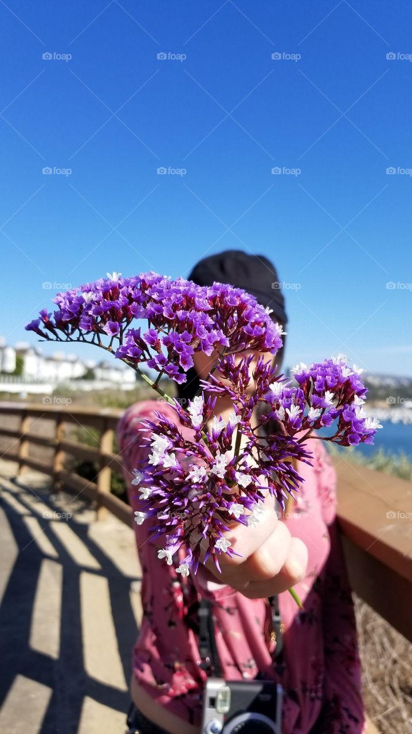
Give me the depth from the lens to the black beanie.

About 173.0cm

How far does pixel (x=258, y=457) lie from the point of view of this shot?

About 89.7cm

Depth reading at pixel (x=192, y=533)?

About 88.0cm

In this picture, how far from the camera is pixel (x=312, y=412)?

About 86.5cm

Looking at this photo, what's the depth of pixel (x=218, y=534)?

About 87.5cm

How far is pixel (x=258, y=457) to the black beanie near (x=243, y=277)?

About 89.5cm

